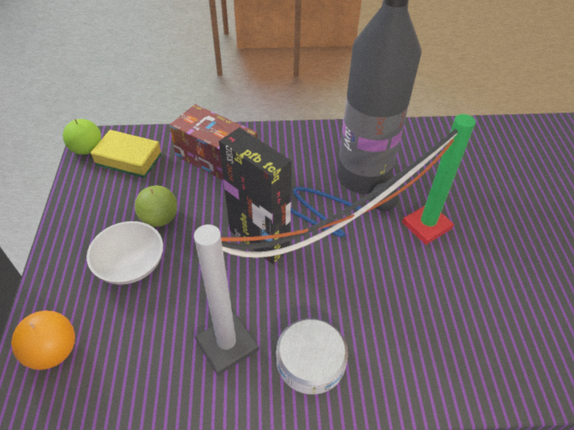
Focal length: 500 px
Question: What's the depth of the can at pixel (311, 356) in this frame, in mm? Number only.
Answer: 587

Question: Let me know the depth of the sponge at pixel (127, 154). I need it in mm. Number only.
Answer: 808

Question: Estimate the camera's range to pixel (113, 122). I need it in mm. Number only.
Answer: 2256

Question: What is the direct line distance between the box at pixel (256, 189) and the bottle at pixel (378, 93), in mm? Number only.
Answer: 204

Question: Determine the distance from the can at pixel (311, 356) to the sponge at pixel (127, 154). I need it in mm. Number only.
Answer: 449

